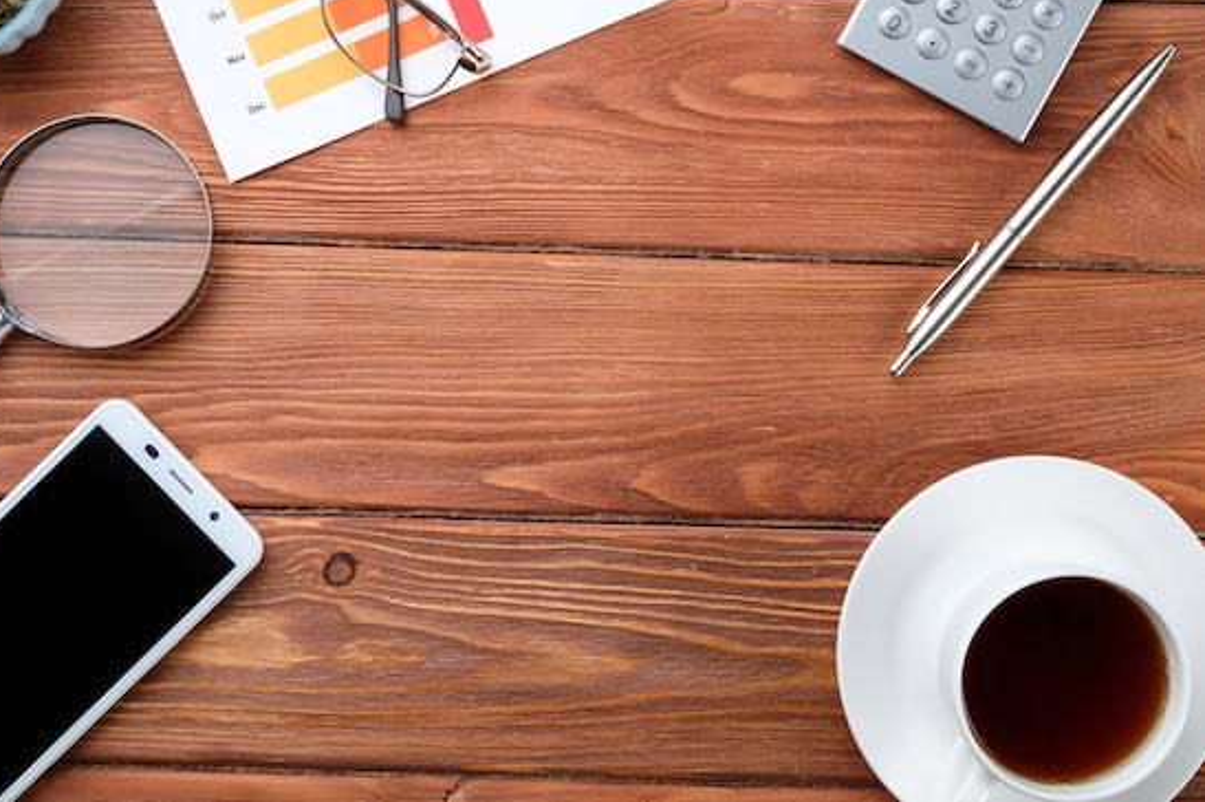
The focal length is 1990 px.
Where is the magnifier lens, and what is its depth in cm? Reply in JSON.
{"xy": [95, 234], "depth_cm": 66.1}
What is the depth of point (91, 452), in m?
0.653
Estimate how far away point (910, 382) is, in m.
0.662
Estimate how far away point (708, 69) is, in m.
0.665
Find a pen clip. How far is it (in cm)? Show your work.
Pixel: (943, 287)
Edge pixels: (908, 331), (979, 243)
Span in the image = sqrt((979 - 908)^2 + (331 - 243)^2) = 113 px
Real span ≈ 3.7 cm
Depth = focal length * real span / span in the image = 1990 * 3.7 / 113 = 65.2 cm
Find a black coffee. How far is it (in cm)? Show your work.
Pixel: (1065, 679)
Edge pixels: (988, 752), (1142, 609)
Span in the image = sqrt((1142 - 988)^2 + (752 - 609)^2) = 210 px
Real span ≈ 6.6 cm
Depth = focal length * real span / span in the image = 1990 * 6.6 / 210 = 62.5 cm
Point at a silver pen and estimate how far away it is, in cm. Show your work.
Pixel: (1023, 217)
Edge pixels: (891, 371), (1173, 45)
Span in the image = sqrt((1173 - 891)^2 + (371 - 45)^2) = 431 px
Real span ≈ 14.0 cm
Depth = focal length * real span / span in the image = 1990 * 14.0 / 431 = 64.6 cm
